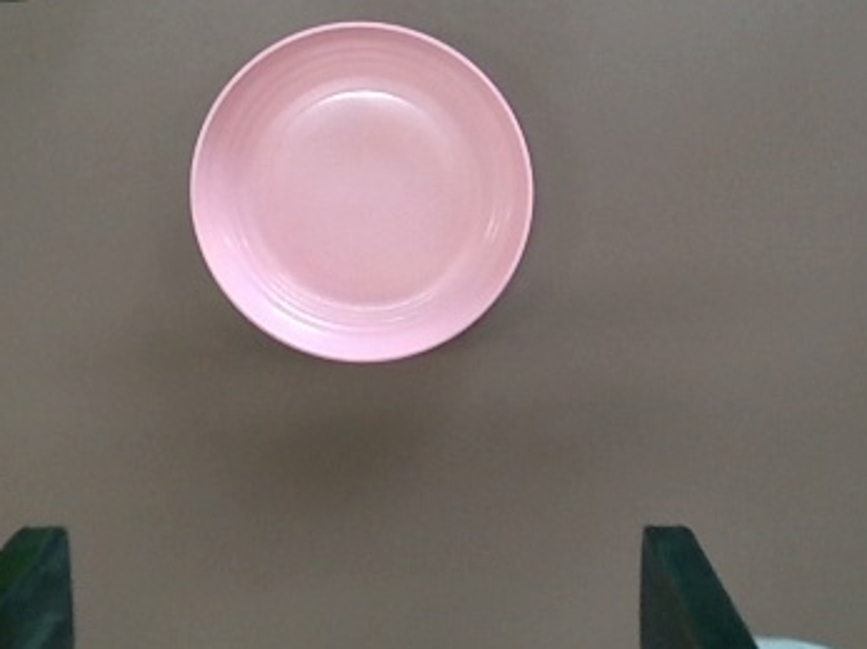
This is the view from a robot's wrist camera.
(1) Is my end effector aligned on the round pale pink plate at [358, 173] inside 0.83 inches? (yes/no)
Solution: no
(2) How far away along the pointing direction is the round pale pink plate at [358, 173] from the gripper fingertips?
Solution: Roughly 16.5 inches ahead of the tips.
